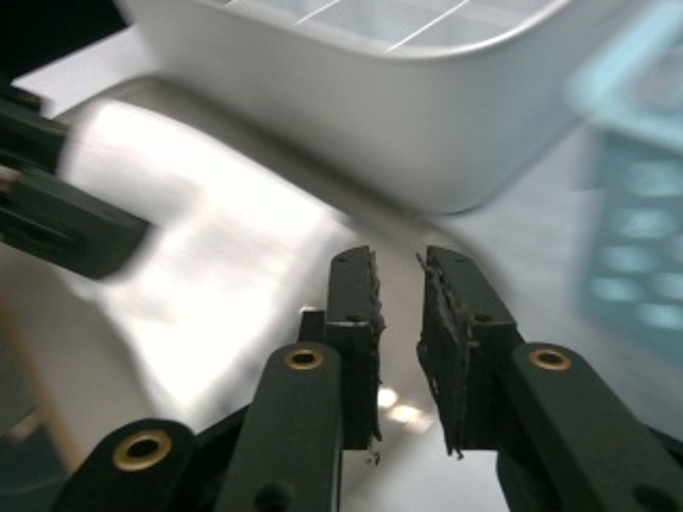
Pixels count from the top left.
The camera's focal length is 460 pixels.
Q: Where along the depth axis is the spot at (304, 73), counting from the camera, in inches? Number only.
A: 7.6
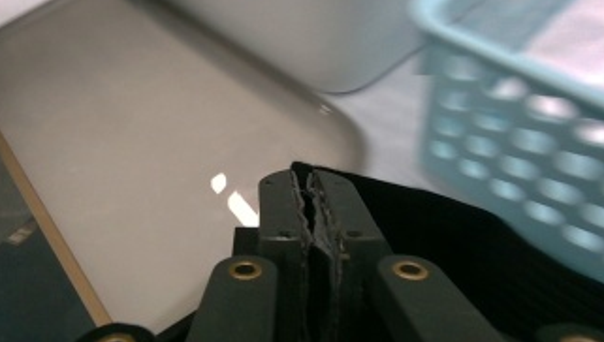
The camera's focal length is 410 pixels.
Q: Where along the depth axis is the spot at (435, 126), counting from the camera, in inches? Number only.
A: 7.0
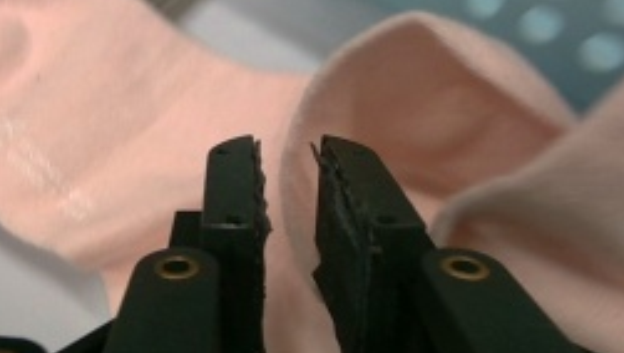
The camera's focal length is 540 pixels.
Q: Where along the depth axis is the spot at (418, 118), counting from the camera, in inches? Number only.
A: 4.2
